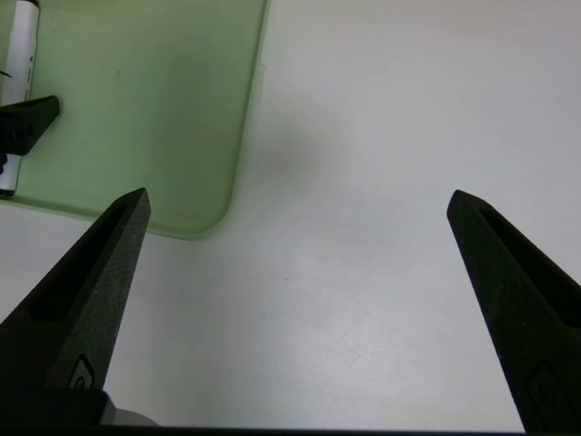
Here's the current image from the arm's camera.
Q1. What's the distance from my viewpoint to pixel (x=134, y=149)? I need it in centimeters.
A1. I'd say 29.7 centimeters.

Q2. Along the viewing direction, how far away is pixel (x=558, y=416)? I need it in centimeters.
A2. The camera is 7.0 centimeters from pixel (x=558, y=416).

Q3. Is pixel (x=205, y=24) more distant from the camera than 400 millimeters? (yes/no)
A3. no

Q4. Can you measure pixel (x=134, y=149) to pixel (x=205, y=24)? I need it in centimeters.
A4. Just about 11.1 centimeters.

